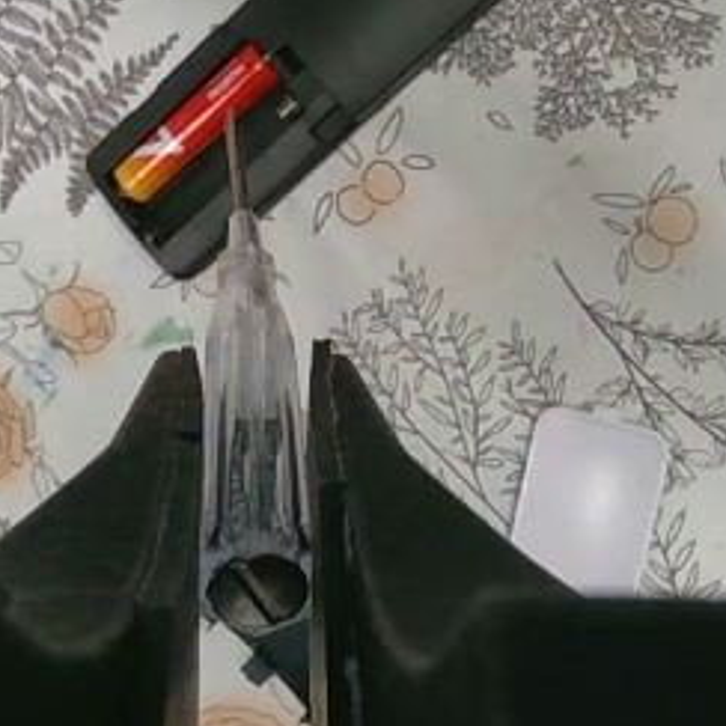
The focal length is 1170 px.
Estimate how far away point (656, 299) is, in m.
0.241
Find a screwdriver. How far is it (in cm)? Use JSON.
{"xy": [254, 566], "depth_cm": 11.8}
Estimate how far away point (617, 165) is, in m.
0.242
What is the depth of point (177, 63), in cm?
26.8
